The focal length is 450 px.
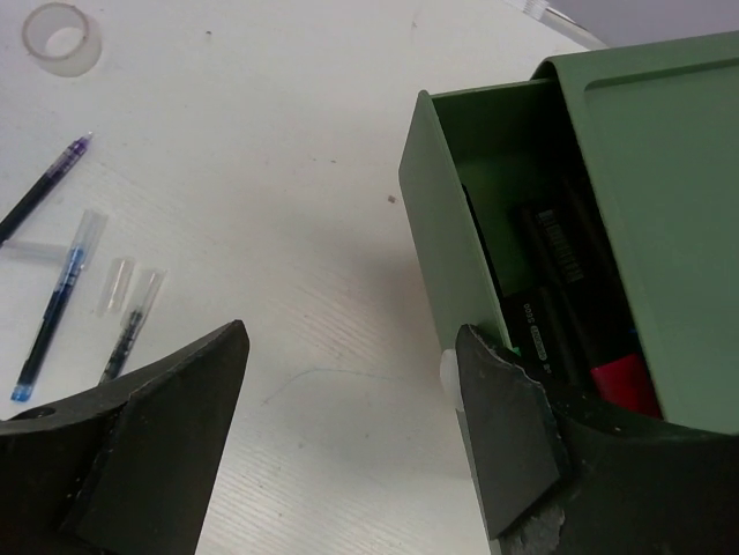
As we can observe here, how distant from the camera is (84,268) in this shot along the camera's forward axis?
331mm

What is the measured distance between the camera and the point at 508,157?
0.202 m

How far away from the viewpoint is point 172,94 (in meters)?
0.360

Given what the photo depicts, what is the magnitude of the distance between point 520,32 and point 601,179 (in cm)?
33.3

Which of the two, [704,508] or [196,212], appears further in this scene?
[196,212]

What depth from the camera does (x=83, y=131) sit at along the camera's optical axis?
34.9 cm

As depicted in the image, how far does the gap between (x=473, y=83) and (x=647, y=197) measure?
0.288 metres

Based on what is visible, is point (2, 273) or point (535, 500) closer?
point (535, 500)

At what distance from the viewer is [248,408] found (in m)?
0.324

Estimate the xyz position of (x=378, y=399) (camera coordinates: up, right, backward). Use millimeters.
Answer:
(-85, 6, -333)

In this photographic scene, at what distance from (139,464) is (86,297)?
298 millimetres

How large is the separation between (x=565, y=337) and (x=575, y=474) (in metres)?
0.118

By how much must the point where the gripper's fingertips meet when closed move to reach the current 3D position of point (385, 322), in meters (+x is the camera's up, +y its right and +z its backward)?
(-0.012, 0.018, -0.194)

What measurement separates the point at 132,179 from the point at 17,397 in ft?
0.568

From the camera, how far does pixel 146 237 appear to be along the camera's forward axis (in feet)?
1.112

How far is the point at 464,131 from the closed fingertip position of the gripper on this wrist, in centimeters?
9.4

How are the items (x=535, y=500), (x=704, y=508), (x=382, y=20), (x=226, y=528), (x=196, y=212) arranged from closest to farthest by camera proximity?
(x=704, y=508), (x=535, y=500), (x=226, y=528), (x=196, y=212), (x=382, y=20)

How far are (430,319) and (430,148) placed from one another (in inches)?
7.90

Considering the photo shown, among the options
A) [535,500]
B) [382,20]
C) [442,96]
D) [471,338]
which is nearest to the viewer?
[535,500]

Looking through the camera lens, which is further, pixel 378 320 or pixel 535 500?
pixel 378 320

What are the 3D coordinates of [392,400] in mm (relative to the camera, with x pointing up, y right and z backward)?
(-86, 16, -334)

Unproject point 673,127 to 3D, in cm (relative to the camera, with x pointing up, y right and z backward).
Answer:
(4.9, 9.6, -14.2)

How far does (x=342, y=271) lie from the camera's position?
1.139 feet

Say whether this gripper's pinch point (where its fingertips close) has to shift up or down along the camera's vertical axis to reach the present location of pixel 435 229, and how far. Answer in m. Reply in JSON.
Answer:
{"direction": "up", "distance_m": 0.037}

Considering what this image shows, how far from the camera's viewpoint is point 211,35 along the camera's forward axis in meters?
0.372

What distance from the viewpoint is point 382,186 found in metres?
0.362

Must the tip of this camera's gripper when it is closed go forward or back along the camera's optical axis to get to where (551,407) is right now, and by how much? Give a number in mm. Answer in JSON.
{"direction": "back", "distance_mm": 67}
